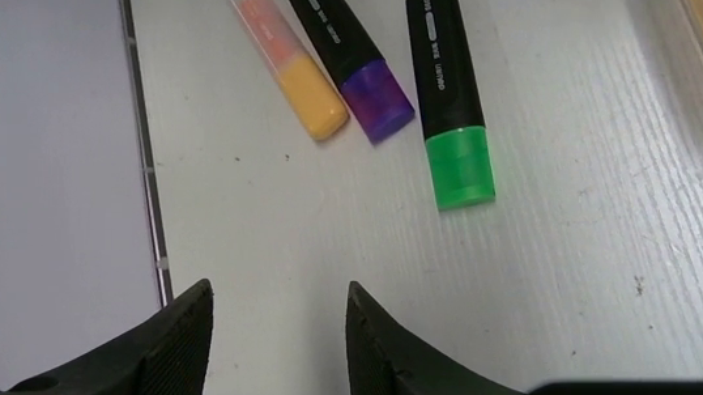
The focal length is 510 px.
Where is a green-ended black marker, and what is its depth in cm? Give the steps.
Position in the image: (446, 81)
Opposite edges: (419, 99), (478, 89)
Span in the image = √((478 - 419)² + (99 - 89)²) = 60 px
Physical span ≈ 2.6 cm
Depth = focal length · physical span / span in the image = 510 · 2.6 / 60 = 22.1 cm
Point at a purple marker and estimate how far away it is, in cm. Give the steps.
Position in the image: (353, 59)
Opposite edges: (324, 65), (369, 38)
Span in the image = √((369 - 324)² + (65 - 38)²) = 52 px
Physical span ≈ 2.5 cm
Depth = focal length · physical span / span in the image = 510 · 2.5 / 52 = 24.5 cm
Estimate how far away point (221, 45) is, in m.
0.313
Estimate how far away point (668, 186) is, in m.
0.197
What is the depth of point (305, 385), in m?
0.275
